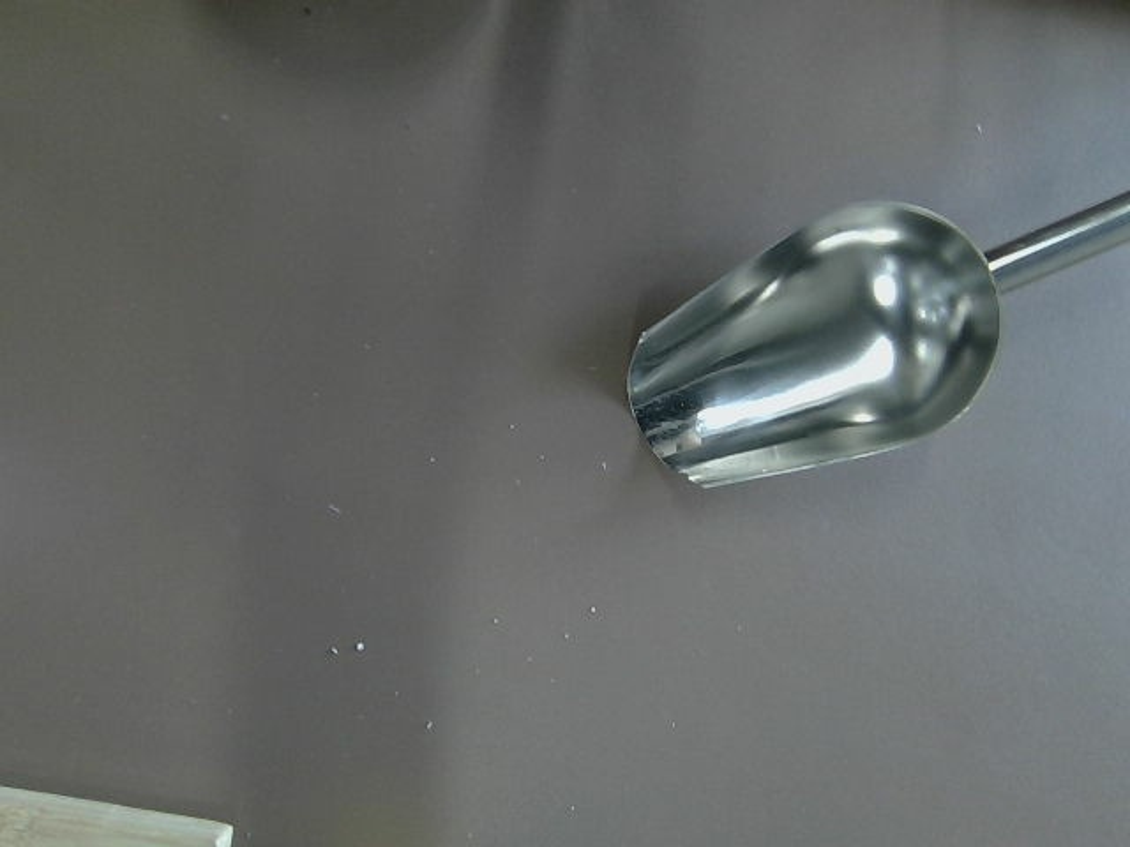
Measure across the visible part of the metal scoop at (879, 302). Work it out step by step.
True size ≈ 10.0 cm
Edge pixels: (835, 213), (942, 426)
Size in the image = √((942 - 835)² + (426 - 213)²) = 238 px
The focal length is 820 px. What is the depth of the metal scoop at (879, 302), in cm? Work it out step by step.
Distance from the camera = focal length · true size / size in the image = 820 · 10.0 / 238 = 34.5 cm
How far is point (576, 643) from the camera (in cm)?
36.1
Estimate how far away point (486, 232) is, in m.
0.359
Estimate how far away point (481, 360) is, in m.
0.359
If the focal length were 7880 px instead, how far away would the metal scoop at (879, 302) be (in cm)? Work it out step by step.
Distance from the camera = focal length · true size / size in the image = 7880 · 10.0 / 238 = 331.1 cm
